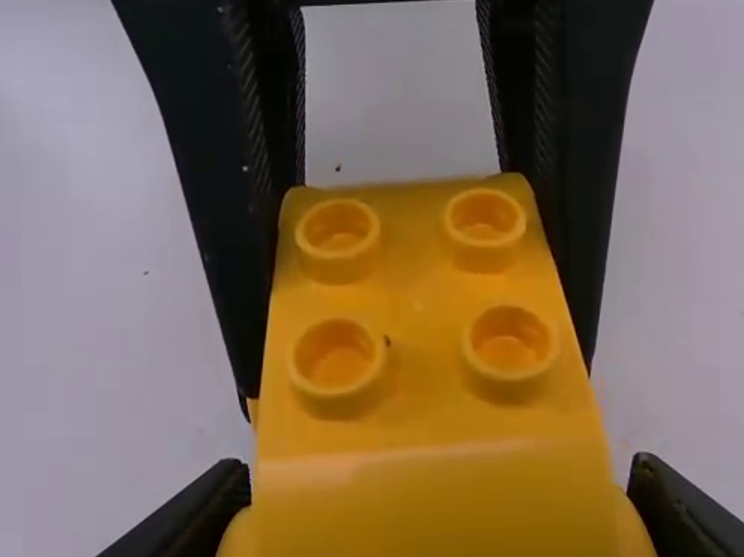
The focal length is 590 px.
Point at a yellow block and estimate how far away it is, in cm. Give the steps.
Location: (436, 493)
Endpoints: (259, 401), (592, 401)
Apparent size = 592 - 259 = 333 px
Physical size ≈ 3.4 cm
Depth = focal length × physical size / apparent size = 590 × 3.4 / 333 = 6.0 cm
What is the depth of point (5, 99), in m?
0.184
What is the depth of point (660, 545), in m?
0.064
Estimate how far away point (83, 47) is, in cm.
20.3
